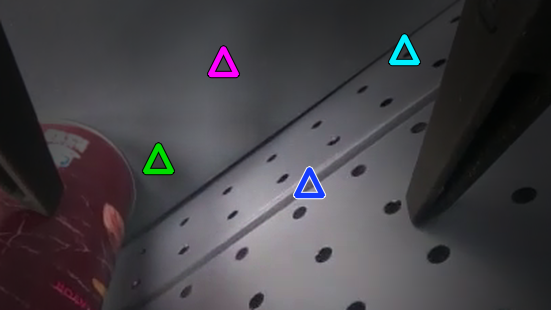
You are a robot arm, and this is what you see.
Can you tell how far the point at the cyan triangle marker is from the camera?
Roughly 20.7 cm.
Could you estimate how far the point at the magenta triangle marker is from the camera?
Roughly 20.4 cm.
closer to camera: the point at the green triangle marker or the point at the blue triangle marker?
The point at the blue triangle marker.
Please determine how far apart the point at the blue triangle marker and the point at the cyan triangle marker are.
Roughly 8.2 cm.
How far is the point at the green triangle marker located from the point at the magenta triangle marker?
Roughly 5.4 cm.
